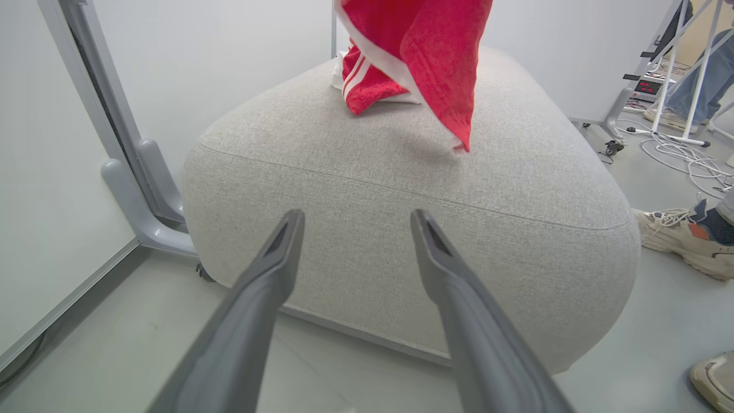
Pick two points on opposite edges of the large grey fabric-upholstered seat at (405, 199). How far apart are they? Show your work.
Real size ≈ 50.5 cm
Endpoints: (183, 178), (634, 222)
Size in pixels = sqrt((634 - 183)^2 + (222 - 178)^2) = 453 px
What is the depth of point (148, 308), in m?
0.52
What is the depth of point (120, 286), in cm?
54.9
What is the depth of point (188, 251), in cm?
55.0
